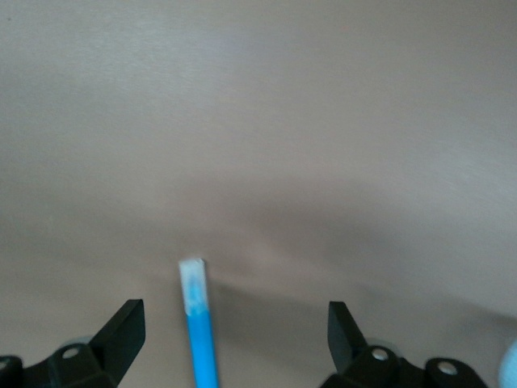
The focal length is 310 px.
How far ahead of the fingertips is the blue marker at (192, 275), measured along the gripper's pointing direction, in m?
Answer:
0.047m
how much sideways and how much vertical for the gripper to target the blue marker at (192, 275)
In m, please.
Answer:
left 0.034m and up 0.001m
